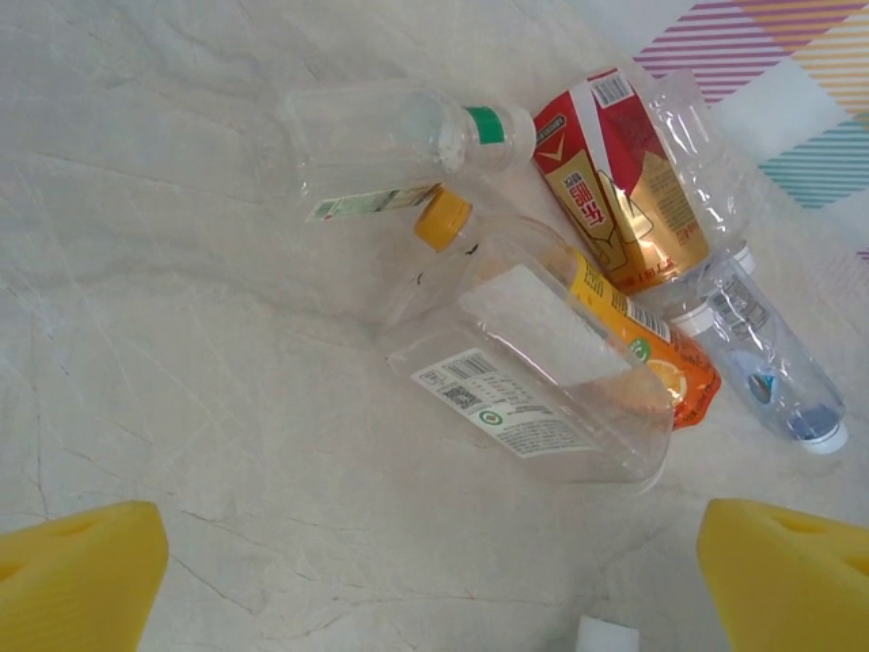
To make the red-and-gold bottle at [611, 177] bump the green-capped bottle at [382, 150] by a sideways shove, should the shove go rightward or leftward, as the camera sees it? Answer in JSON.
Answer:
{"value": "leftward"}
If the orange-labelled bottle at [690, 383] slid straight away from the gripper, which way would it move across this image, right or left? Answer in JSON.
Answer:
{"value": "right"}
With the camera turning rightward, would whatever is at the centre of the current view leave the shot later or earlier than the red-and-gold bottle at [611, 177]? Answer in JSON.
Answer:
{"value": "earlier"}
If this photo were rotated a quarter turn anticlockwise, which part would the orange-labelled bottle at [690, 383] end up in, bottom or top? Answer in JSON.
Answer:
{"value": "top"}
